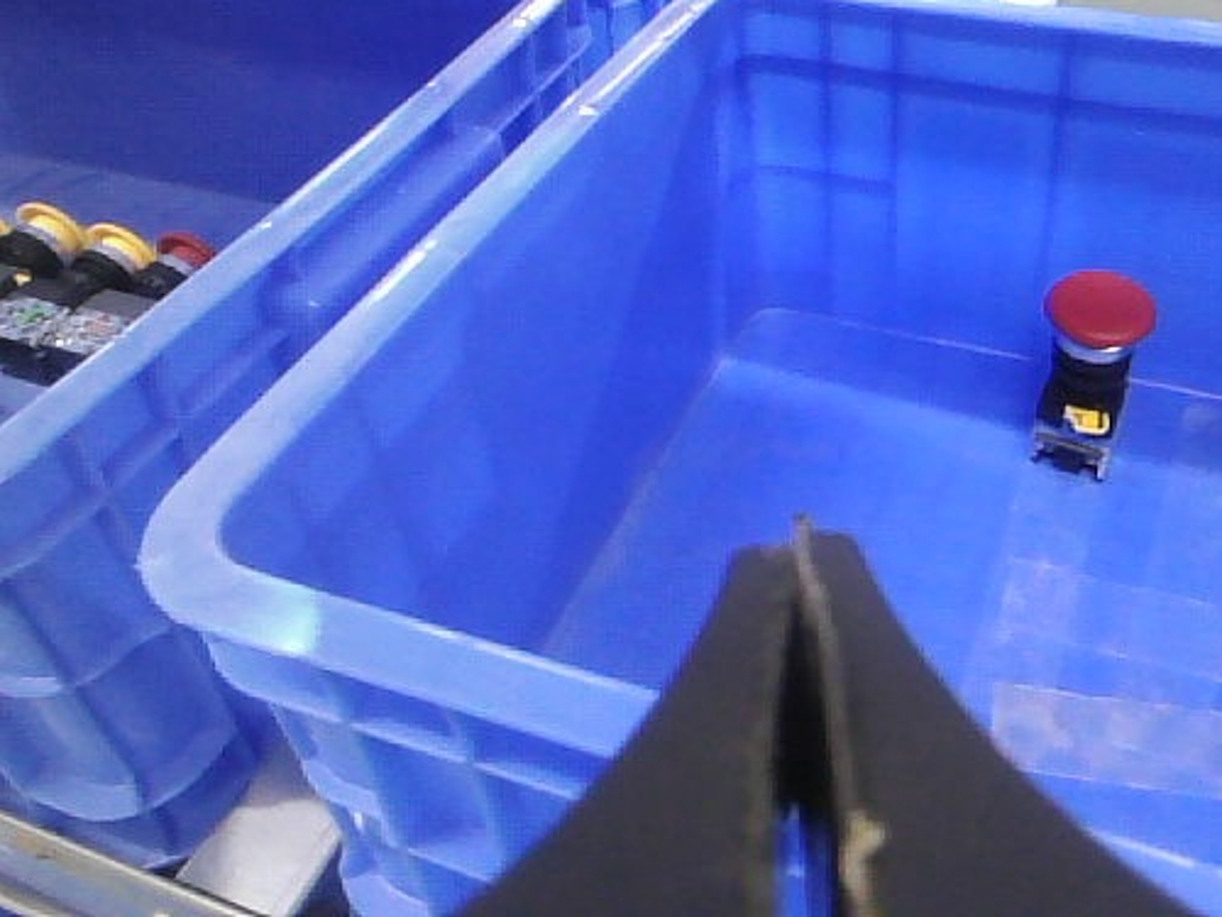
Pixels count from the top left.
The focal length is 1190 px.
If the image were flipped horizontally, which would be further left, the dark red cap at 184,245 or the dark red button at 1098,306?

The dark red button.

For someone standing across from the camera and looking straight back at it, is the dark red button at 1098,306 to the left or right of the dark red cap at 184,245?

Left.

